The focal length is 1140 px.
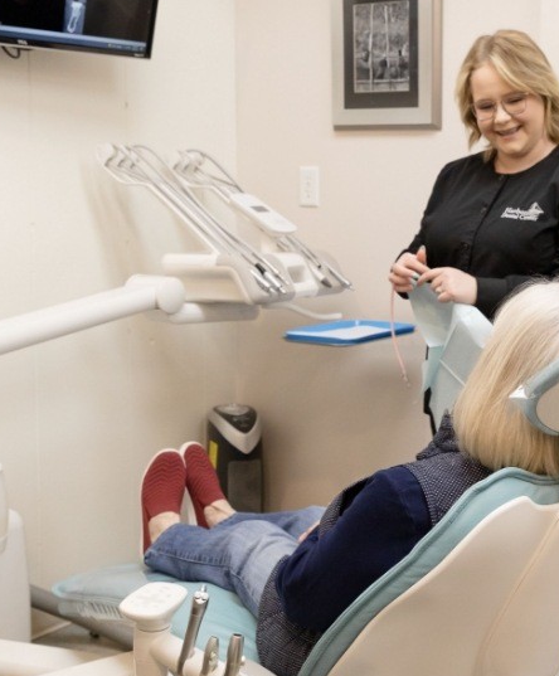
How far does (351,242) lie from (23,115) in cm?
100

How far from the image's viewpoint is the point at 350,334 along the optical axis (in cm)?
298

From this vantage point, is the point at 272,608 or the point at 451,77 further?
the point at 451,77

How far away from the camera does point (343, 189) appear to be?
3.30 m

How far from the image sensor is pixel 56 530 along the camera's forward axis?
311 centimetres

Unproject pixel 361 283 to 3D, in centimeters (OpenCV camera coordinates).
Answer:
(24, -16, 330)

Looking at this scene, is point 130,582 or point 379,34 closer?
point 130,582

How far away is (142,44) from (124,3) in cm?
13

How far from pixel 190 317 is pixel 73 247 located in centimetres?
45

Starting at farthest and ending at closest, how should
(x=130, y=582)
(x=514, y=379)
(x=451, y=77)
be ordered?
(x=451, y=77), (x=130, y=582), (x=514, y=379)

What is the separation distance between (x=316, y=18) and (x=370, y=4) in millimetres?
203

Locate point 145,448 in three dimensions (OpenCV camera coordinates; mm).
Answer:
(-392, 324, 3343)

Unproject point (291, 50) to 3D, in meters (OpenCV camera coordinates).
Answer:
(0.04, -0.85, 3.35)

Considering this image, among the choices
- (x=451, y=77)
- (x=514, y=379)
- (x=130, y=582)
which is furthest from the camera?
(x=451, y=77)

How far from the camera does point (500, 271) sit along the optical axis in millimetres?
2542

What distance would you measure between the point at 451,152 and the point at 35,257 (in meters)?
1.14

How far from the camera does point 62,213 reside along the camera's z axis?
3017 mm

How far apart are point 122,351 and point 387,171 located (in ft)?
2.96

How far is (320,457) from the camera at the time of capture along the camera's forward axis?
3451mm

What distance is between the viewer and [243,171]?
139 inches

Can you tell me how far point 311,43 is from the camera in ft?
10.8

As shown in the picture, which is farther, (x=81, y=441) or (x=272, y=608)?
(x=81, y=441)

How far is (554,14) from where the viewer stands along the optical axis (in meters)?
2.72
